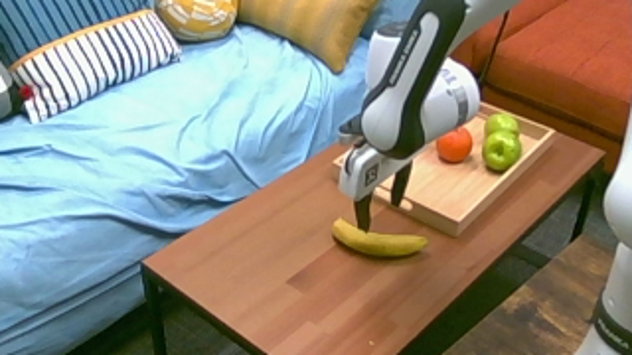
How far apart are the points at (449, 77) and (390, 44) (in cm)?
9.5
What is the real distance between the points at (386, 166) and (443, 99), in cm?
20.3
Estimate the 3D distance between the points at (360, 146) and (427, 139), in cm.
14.0
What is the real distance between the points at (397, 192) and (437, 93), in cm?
31.0
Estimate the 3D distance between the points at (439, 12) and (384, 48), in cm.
18.3
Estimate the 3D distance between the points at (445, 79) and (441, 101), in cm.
3.7
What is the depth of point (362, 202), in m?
1.235
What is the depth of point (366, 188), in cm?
119.3
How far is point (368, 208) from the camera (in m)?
1.242
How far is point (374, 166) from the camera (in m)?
1.190
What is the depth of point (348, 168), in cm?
115.7
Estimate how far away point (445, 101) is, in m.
1.041
